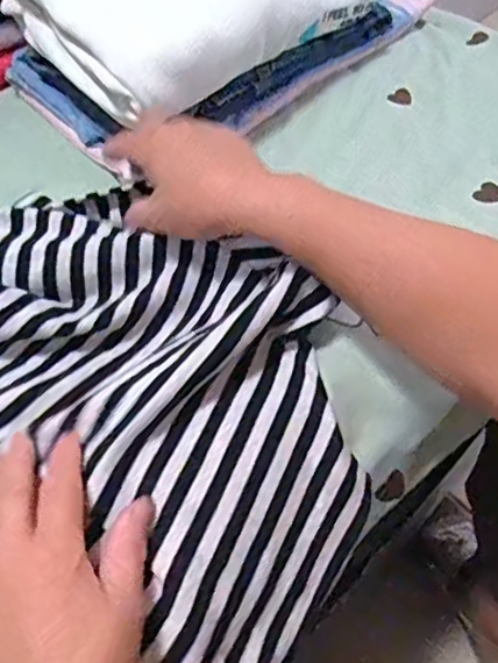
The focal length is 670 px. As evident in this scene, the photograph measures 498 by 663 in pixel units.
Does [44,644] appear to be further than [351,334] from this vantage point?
No

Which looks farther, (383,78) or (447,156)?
(383,78)

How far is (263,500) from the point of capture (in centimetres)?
40.5

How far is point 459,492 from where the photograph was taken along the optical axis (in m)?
0.809

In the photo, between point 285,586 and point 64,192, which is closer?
point 285,586

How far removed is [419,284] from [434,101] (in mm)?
305

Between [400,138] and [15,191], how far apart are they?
0.343 metres

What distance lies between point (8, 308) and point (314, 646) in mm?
604

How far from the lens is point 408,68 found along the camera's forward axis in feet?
2.062

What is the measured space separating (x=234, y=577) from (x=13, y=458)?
0.485ft

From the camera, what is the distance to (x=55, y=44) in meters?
0.548

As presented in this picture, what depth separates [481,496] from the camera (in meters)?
0.787

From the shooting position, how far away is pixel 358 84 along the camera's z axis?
62.4 centimetres

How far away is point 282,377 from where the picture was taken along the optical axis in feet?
1.415

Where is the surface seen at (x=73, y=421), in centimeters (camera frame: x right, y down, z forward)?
(-10.4, 5.3, 40.9)

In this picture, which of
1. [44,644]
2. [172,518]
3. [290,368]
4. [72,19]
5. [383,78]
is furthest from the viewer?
[383,78]

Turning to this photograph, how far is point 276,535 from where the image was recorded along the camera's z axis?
0.406m

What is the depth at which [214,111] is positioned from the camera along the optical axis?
0.586 meters

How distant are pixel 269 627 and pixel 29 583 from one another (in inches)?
5.52

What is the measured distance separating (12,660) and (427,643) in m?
0.629

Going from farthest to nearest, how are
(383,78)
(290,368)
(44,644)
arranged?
(383,78) > (290,368) > (44,644)

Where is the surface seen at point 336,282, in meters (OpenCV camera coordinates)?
(0.053, -0.030, 0.405)

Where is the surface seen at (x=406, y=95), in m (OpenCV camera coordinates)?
(0.147, -0.219, 0.608)
